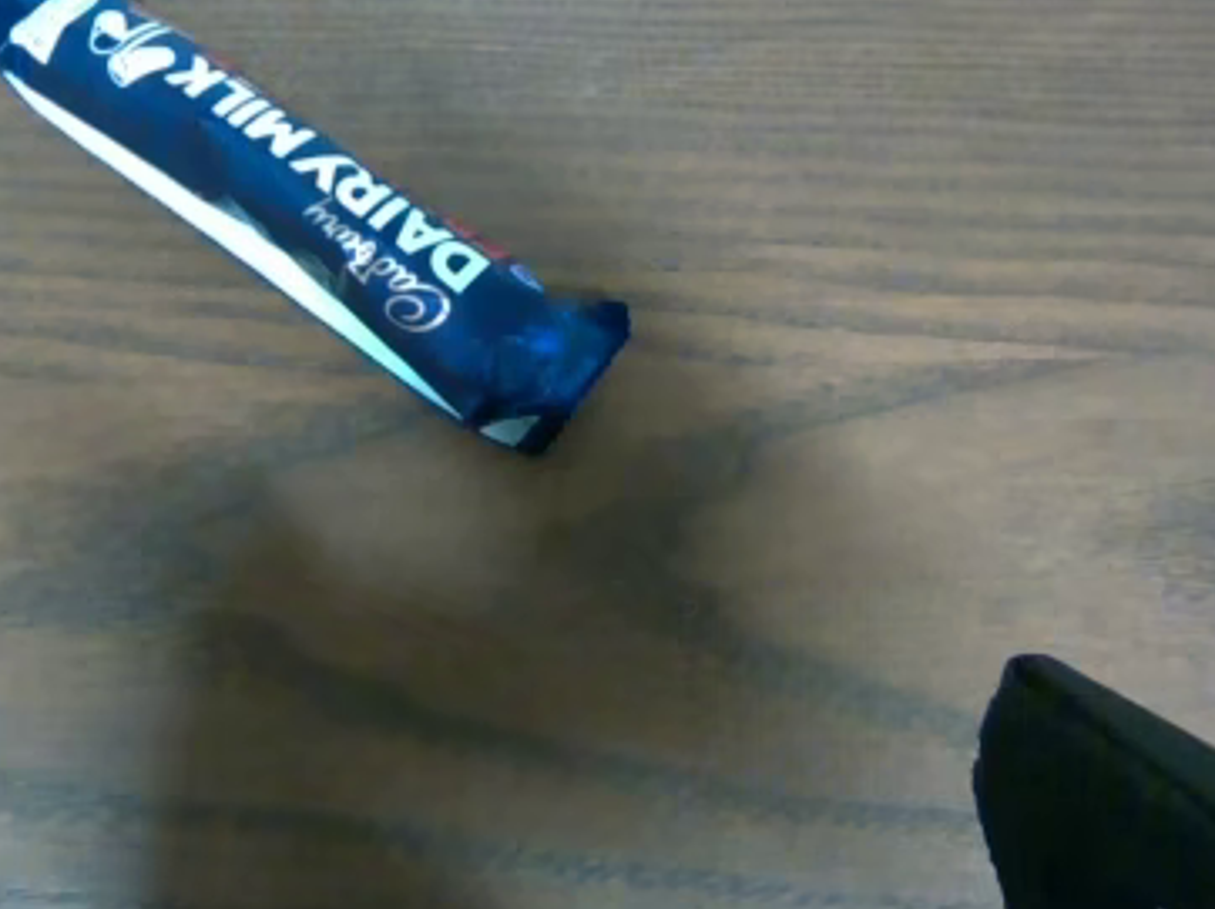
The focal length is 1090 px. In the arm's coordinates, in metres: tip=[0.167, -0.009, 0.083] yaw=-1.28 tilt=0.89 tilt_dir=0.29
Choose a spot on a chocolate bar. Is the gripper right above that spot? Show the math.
Chocolate bar: pixel (498, 347)
Where the gripper would land: (461, 770)
Error right in the picture ≈ 0.006 m
Error up in the picture ≈ 0.067 m
Picture right, in the arm's axes = (cos(yaw), sin(yaw)) = (cos(-1.28), sin(-1.28)) = (0.287, -0.958)
Picture up, in the arm's axes = (-sin(yaw), cos(yaw)) = (0.958, 0.287)
Move = error right × picture right + error up × picture up = 0.006 × (0.287, -0.958) + 0.067 × (0.958, 0.287) = (0.066, 0.013) m
New position = tip + move = (0.167, -0.009) + (0.066, 0.013) = (0.233, 0.004) m
Distance to move = √(0.066² + 0.013²) = 0.067 m
Lined up (within 0.02 m)? 0.067 ≥ 0.02, so no
